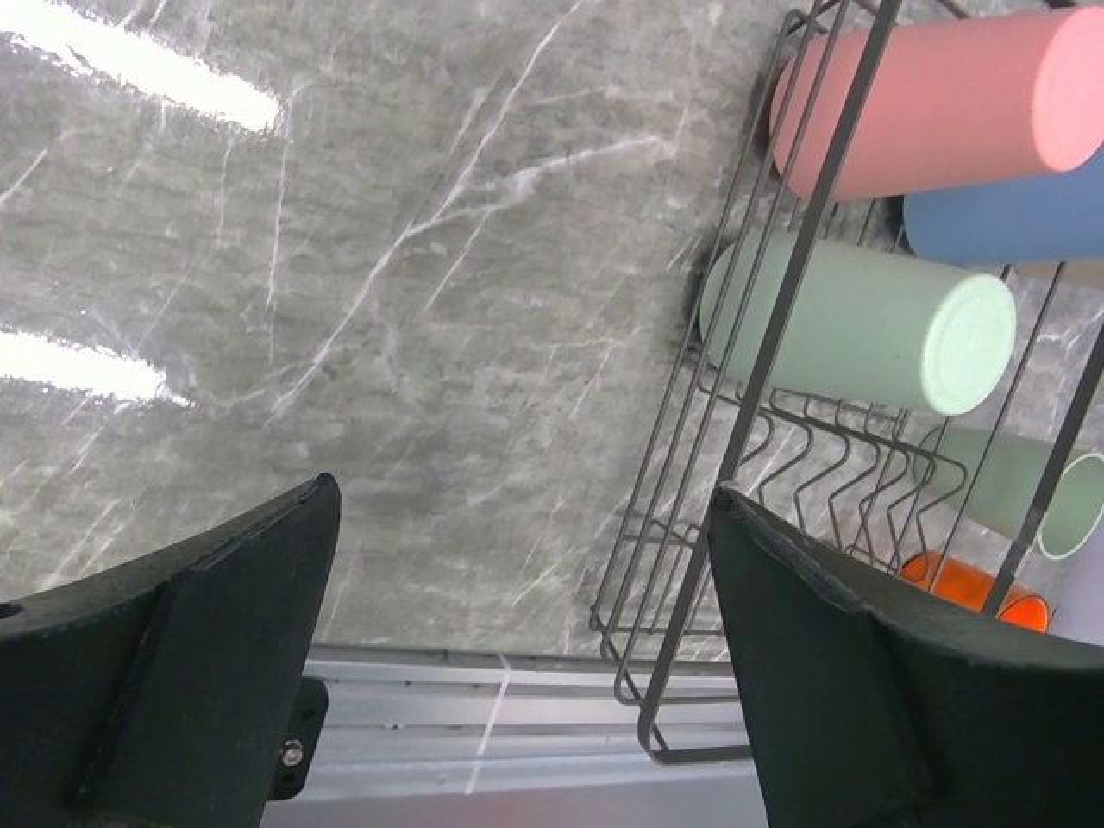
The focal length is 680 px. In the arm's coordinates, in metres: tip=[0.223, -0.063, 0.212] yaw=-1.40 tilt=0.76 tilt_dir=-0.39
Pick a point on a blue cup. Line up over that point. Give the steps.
Blue cup: pixel (1047, 216)
Going straight down, the gripper lands at: (350, 356)
Offset right in the picture ~ 0.343 m
Offset up in the picture ~ 0.070 m
Picture right, in the arm's axes = (cos(yaw), sin(yaw)) = (cos(-1.40), sin(-1.40)) = (0.170, -0.985)
Picture up, in the arm's axes = (-sin(yaw), cos(yaw)) = (0.985, 0.170)
Move = offset right * picture right + offset up * picture up = 0.343 * (0.170, -0.985) + 0.070 * (0.985, 0.170) = (0.127, -0.326) m
New position = tip + move = (0.223, -0.063) + (0.127, -0.326) = (0.350, -0.389) m
Distance to move = sqrt(0.127**2 + (-0.326)**2) = 0.350 m
Already lined up (within 0.02 m)? 0.350 >= 0.02, so no
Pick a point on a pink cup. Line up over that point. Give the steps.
Pink cup: pixel (984, 99)
Going straight down, the gripper lands at: (350, 356)
Offset right in the picture ~ 0.231 m
Offset up in the picture ~ 0.112 m
Picture right, in the arm's axes = (cos(yaw), sin(yaw)) = (cos(-1.40), sin(-1.40)) = (0.170, -0.985)
Picture up, in the arm's axes = (-sin(yaw), cos(yaw)) = (0.985, 0.170)
Move = offset right * picture right + offset up * picture up = 0.231 * (0.170, -0.985) + 0.112 * (0.985, 0.170) = (0.150, -0.208) m
New position = tip + move = (0.223, -0.063) + (0.150, -0.208) = (0.373, -0.271) m
Distance to move = sqrt(0.150**2 + (-0.208)**2) = 0.256 m
Already lined up (within 0.02 m)? 0.256 >= 0.02, so no
